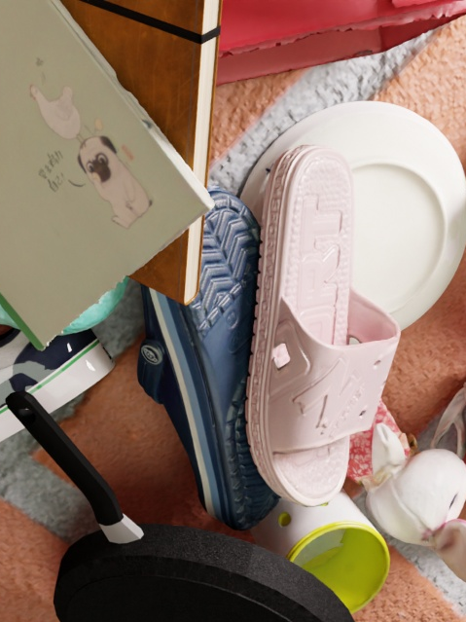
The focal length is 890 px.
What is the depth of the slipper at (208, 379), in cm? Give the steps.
Edge pixels: (212, 185), (236, 530)
True size across the line of sight ≈ 23.5 cm
Apparent size = sqrt((236 - 212)^2 + (530 - 185)^2) = 346 px
Distance from the camera = focal length * true size / apparent size = 890 * 23.5 / 346 = 60.4 cm
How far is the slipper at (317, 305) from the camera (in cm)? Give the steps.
Edge pixels: (337, 152), (308, 506)
True size across the line of sight ≈ 22.5 cm
Apparent size = sqrt((337 - 308)^2 + (506 - 152)^2) = 355 px
Distance from the camera = focal length * true size / apparent size = 890 * 22.5 / 355 = 56.4 cm
